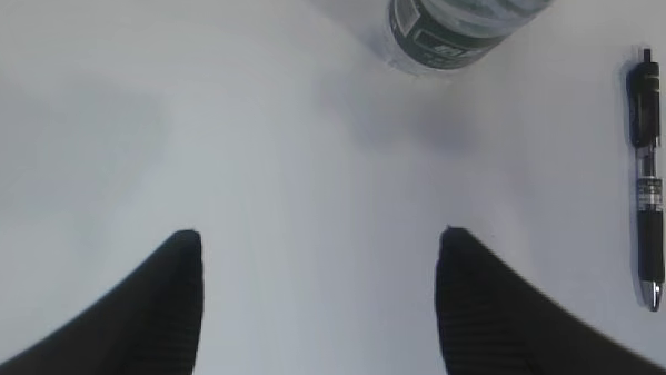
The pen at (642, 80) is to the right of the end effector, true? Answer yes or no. yes
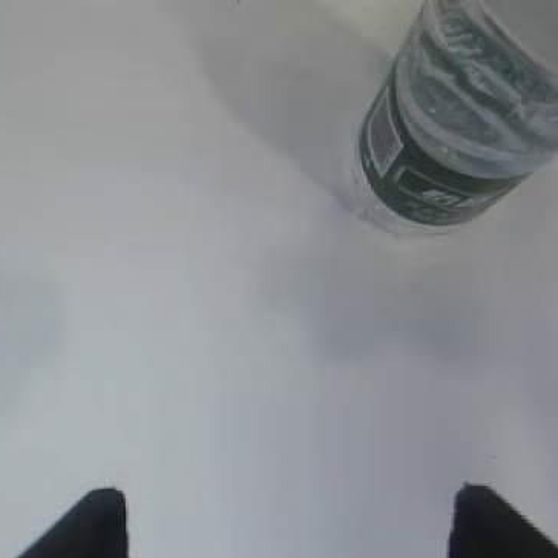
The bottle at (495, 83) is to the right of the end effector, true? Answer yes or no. yes
